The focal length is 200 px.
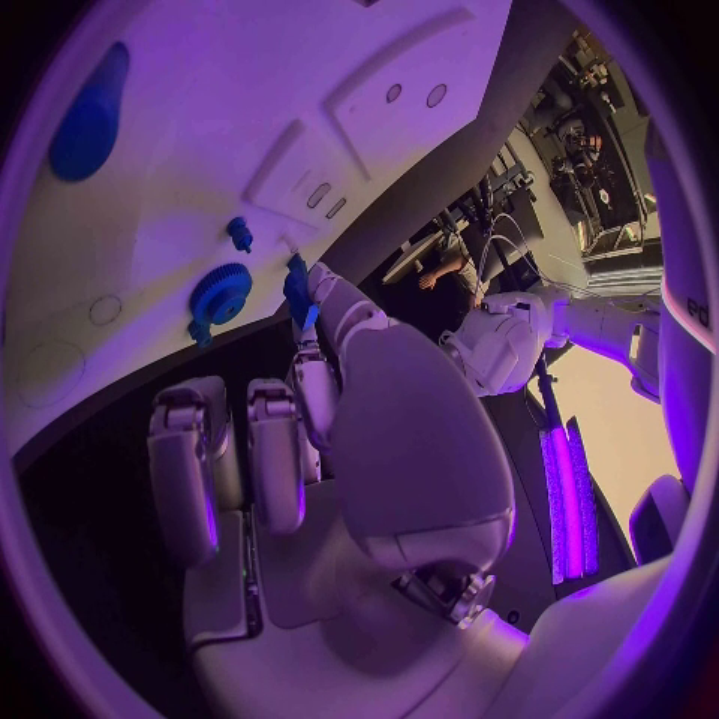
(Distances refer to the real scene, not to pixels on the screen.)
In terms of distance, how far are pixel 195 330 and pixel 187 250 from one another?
8.2 centimetres

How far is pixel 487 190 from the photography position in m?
0.518

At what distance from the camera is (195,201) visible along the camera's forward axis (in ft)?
0.251

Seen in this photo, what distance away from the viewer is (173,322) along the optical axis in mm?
135

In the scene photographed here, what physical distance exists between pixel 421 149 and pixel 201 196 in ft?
0.694

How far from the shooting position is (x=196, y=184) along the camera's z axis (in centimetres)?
7.0

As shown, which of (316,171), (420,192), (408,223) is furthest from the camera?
(408,223)

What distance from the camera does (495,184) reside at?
0.932 m

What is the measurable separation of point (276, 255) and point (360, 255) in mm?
256

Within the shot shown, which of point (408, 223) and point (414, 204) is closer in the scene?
point (414, 204)

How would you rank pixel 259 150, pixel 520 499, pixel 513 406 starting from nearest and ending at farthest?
pixel 259 150, pixel 520 499, pixel 513 406

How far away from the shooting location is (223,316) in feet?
0.532

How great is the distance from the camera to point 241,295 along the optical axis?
0.161 m

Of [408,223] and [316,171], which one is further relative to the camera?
[408,223]

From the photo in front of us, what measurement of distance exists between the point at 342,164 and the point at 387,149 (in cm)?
4.7

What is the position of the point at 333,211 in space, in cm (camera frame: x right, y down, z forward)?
(-2.0, -11.6, 17.9)

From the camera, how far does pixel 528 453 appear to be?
1327 mm

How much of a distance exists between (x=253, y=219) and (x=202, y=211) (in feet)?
0.143

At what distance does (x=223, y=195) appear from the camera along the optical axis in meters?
0.089

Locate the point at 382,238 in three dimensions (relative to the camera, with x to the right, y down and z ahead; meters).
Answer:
(0.063, -0.210, 0.408)

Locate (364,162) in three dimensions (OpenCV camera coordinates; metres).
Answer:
(0.009, -0.132, 0.139)

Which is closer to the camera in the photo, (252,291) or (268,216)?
(268,216)

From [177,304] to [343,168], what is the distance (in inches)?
6.32
